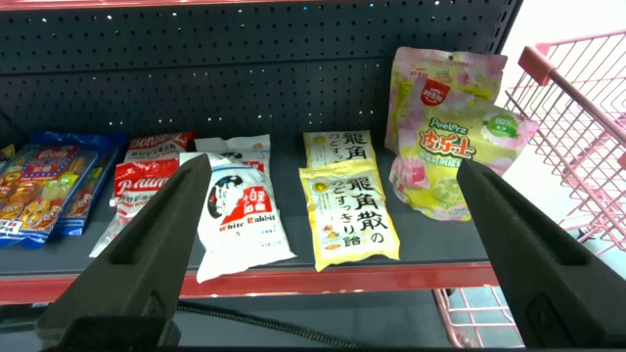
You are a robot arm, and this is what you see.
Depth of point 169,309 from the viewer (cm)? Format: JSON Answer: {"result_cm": 8.8}
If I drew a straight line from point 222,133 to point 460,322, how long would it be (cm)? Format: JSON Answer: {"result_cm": 59.6}
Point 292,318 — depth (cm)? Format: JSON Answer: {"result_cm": 65.3}
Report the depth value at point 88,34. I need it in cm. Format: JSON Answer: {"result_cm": 42.0}
